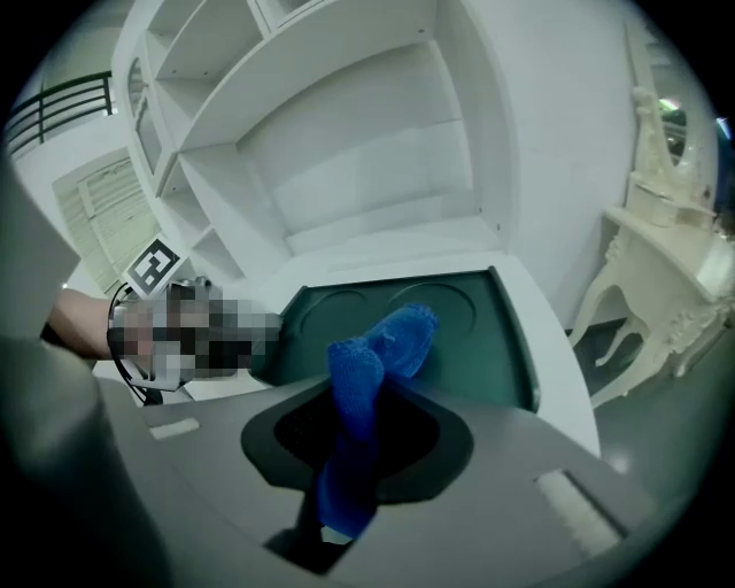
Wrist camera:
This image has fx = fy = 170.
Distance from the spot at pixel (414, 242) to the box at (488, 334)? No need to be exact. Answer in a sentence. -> In the real scene, the box at (488, 334) and the spot at pixel (414, 242) are separated by 32 cm, point to point.
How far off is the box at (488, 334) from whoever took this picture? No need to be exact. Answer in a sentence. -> The distance between the lens and the box at (488, 334) is 11 cm.
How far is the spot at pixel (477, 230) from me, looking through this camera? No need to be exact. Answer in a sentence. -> Along the camera's viewing axis, the spot at pixel (477, 230) is 35 cm out.
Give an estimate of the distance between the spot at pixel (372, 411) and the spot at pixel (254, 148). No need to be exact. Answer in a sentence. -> The direct distance between the spot at pixel (372, 411) and the spot at pixel (254, 148) works out to 81 cm.
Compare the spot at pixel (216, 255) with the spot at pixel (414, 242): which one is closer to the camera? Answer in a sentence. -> Of the spot at pixel (216, 255) and the spot at pixel (414, 242), the one in front from the camera's view is the spot at pixel (414, 242).
